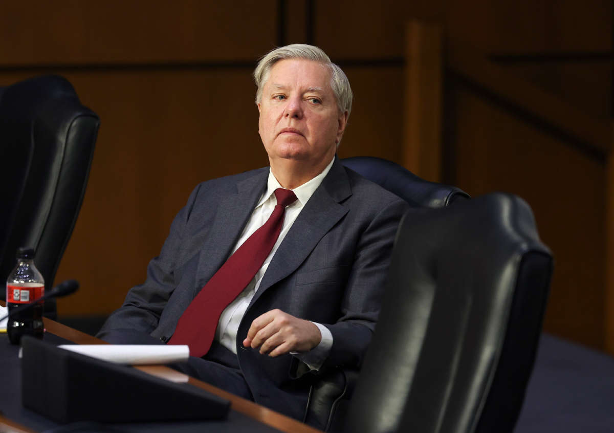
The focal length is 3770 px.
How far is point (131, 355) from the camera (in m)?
5.63
